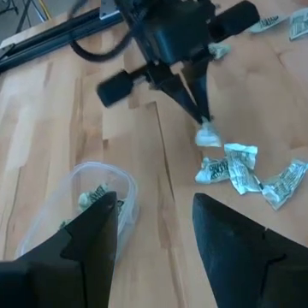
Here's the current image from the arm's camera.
distance the crumpled sachet at column 207, row 135 and the tub at column 111, row 181
Answer in inches. Round it. Just the number.
=> 5
Tell me the width of the crumpled sachet at column 207, row 135 in the real world. Answer in inches. Round it. Just the number.
=> 1
